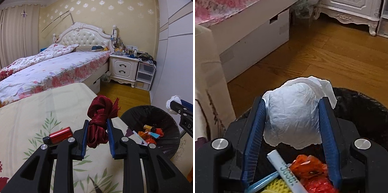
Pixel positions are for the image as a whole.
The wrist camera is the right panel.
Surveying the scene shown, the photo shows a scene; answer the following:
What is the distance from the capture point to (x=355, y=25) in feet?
5.365

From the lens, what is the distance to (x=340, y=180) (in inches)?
2.76

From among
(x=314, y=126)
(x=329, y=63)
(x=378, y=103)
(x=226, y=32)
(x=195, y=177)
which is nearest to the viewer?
(x=195, y=177)

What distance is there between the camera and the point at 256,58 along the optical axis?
4.136 ft

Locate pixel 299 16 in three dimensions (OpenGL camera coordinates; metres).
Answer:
(0.061, 0.569, -1.458)

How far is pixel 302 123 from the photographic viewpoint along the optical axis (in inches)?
4.55

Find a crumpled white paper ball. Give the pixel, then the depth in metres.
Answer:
(292, 115), 0.114 metres

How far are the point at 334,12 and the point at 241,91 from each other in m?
0.963

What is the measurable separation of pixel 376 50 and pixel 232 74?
0.976 metres

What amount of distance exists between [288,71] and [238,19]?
0.442 metres

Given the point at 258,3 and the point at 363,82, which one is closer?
the point at 258,3

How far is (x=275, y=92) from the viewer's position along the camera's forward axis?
0.394 feet

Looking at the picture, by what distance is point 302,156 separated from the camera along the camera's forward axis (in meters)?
0.338

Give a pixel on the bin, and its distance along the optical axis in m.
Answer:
(379, 122), 0.325 m

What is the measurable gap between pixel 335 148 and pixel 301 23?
156.8 cm

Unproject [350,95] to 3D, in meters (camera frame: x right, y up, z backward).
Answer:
(0.097, -0.001, -0.351)

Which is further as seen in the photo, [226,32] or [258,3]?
[258,3]

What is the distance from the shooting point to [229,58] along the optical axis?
106.5 cm

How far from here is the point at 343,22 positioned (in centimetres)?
158.2
